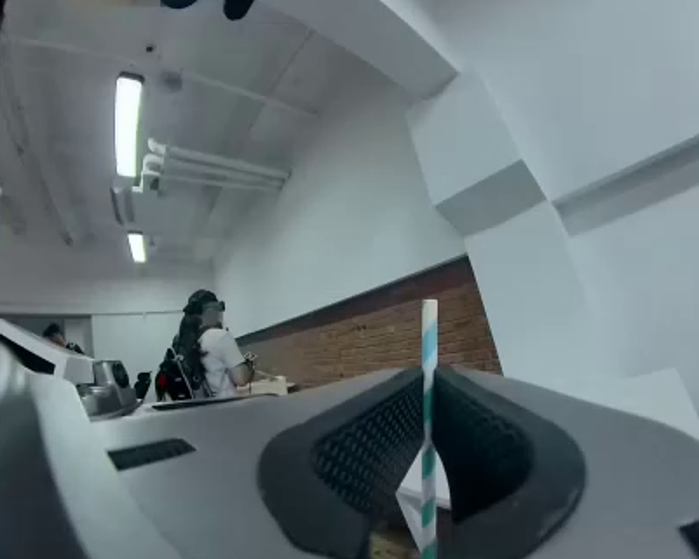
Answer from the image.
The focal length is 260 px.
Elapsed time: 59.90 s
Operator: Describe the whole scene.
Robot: The view is a wide, curved shot of an indoor room with white walls, a strip of exposed brick and pipes near the ceiling. In the foreground, a grey gripper with black padded fingers has a striped straw between them. Further back on the left, a person in a white top and dark headgear stands wearing something dark on their back.
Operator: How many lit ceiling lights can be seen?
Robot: There are two lit ceiling lights.
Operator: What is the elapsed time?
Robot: 59.90 s
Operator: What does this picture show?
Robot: A gripper with dark textured fingers holds a striped paper straw upright in a white-walled room, with people in the background.
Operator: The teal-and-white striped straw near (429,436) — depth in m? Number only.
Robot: 0.11
